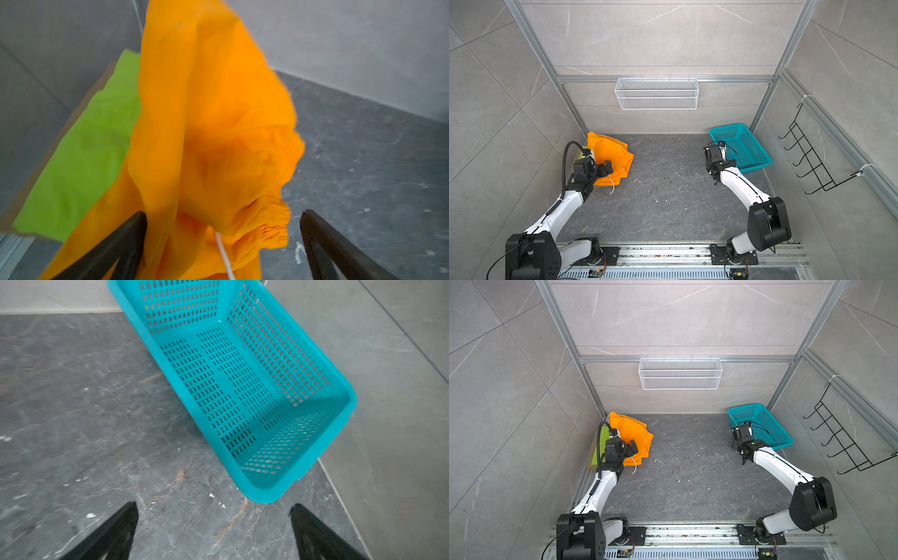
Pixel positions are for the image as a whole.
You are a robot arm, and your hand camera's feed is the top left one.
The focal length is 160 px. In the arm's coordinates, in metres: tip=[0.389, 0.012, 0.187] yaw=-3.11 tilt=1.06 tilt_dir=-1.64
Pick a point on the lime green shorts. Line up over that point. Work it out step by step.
Lime green shorts: at (80, 157)
Where the gripper would land: (204, 237)
Gap right in the image ≈ -0.149 m
Gap up in the image ≈ 0.070 m
Image right, in the arm's axes = (cos(yaw), sin(yaw)) = (cos(-3.11), sin(-3.11)) = (-1.000, -0.032)
Image up, in the arm's axes = (-sin(yaw), cos(yaw)) = (0.032, -1.000)
Move = gap right × image right + gap up × image up = -0.149 × (-1.000, -0.032) + 0.070 × (0.032, -1.000) = (0.151, -0.065) m
Goal = tip + move = (0.389, 0.012) + (0.151, -0.065) = (0.540, -0.053) m
Distance to move = √(0.151² + (-0.065)²) = 0.164 m
Already lined up (within 0.02 m)? 0.164 ≥ 0.02, so no
